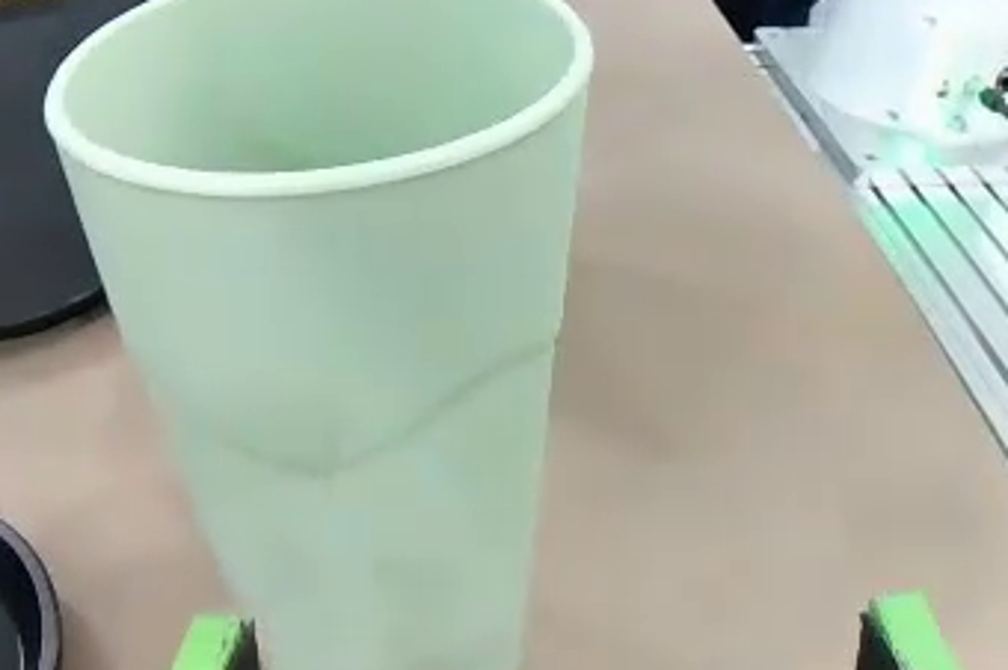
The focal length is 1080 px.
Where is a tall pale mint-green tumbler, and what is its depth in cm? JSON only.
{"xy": [333, 200], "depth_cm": 13.0}
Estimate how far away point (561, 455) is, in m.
0.312
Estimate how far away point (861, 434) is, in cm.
32.2
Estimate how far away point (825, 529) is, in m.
0.291
